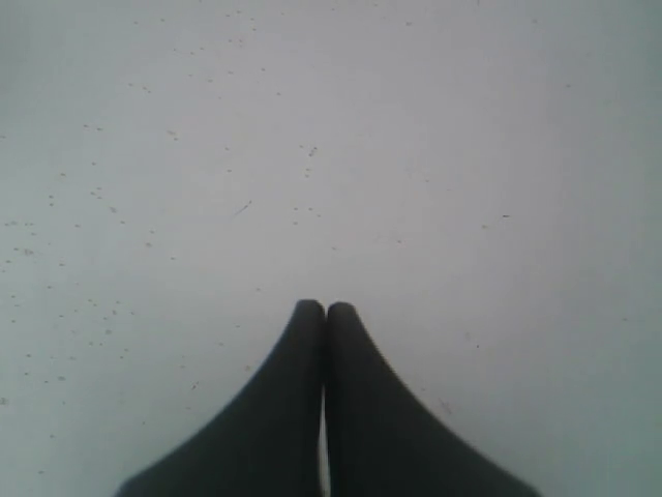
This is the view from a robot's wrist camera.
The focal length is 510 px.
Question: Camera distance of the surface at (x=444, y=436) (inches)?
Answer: 3 in

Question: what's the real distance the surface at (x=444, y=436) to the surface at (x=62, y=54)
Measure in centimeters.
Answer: 40 cm

